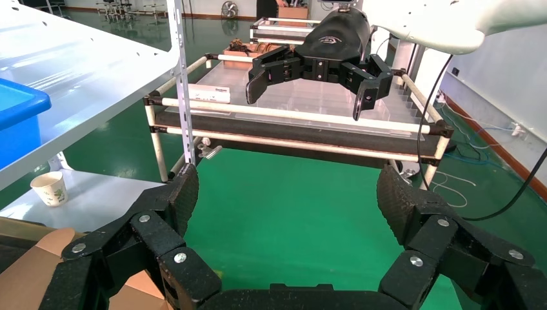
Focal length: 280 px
Q1. Could you estimate how far the paper cup at (51,188) is from the camera?
(1) 345 cm
(2) 162 cm
(3) 76 cm
A1. (3)

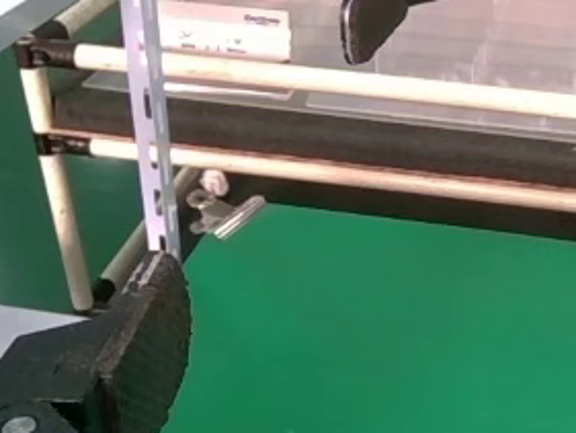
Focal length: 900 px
Q2. Could you estimate how far the shiny green floor at (462,411) is from the camera?
(1) 109 cm
(2) 64 cm
(3) 22 cm
(4) 38 cm
A2. (2)

